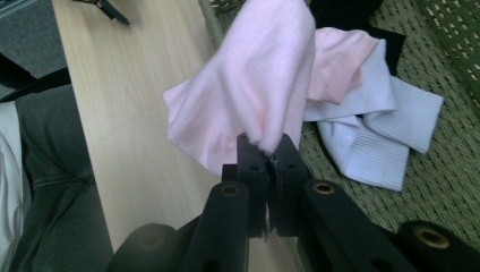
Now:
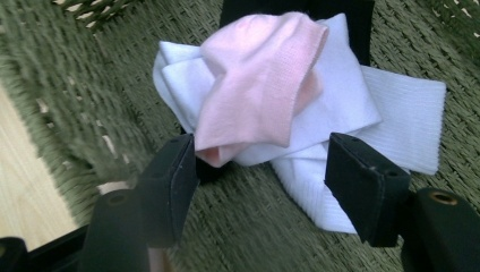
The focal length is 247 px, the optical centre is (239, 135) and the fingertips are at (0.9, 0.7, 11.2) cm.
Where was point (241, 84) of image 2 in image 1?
[320, 64]
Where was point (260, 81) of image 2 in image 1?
[332, 64]
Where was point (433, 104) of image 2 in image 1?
[432, 109]
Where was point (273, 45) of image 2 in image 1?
[343, 45]
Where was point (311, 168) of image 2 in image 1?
[345, 131]
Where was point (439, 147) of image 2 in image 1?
[431, 138]
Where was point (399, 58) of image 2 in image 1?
[415, 77]
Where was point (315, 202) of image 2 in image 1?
[343, 153]
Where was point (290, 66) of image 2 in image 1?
[352, 58]
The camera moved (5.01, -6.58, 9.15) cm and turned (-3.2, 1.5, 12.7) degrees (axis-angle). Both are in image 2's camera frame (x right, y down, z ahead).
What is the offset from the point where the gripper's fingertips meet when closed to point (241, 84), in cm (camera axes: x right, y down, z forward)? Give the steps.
Match in image 1: (320, 64)
Lens distortion: small
With the camera's turn undone = (320, 64) rotated by (3.2, -1.5, -12.7) degrees = (295, 34)
Parallax in x = 295 − 241 = 54 px
Pixels from centre = 295 − 239 = 56 px
Depth = (focal length × move right − pixels from centre × move ahead) ÷ parallax = (247 × 5.01 − 56 × 9.15) ÷ 54 = (1237.47 − 512.4) ÷ 54 = 725.07 ÷ 54 = 13.4 cm
Right of the camera = (x − centre x) × depth ÷ focal length = (241 − 239) × 13.4 ÷ 247 = 0.1 cm
Down from the camera = (y − centre y) × depth ÷ focal length = (84 − 135) × 13.4 ÷ 247 = -2.8 cm
From the fingertips = (right, down, depth) − fingertips = (0.1, -2.8, 13.4) − (0.9, 0.7, 11.2) = (-0.8, -3.5, 2.2) cm
If I closed now, would that point be between the fingertips? no
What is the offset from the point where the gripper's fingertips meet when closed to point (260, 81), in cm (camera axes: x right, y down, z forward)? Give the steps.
Match in image 1: (332, 64)
Lens distortion: small
With the camera's turn undone = (332, 64) rotated by (3.2, -1.5, -12.7) degrees = (307, 31)
Parallax in y = 31 − 81 = -50 px
Pixels from centre = 31 − 135 = -104 px
Depth = (focal length × move down − pixels from centre × move ahead) ÷ parallax = (247 × (-6.58) − (-104) × 9.15) ÷ (-50) = (-1625.26 − (-951.6)) ÷ (-50) = -673.66 ÷ (-50) = 13.5 cm
Right of the camera = (x − centre x) × depth ÷ focal length = (260 − 239) × 13.5 ÷ 247 = 1.1 cm
Down from the camera = (y − centre y) × depth ÷ focal length = (81 − 135) × 13.5 ÷ 247 = -3.0 cm
From the fingertips = (right, down, depth) − fingertips = (1.1, -3.0, 13.5) − (0.9, 0.7, 11.2) = (0.2, -3.7, 2.3) cm
If I closed now, would that point be between the fingertips? no
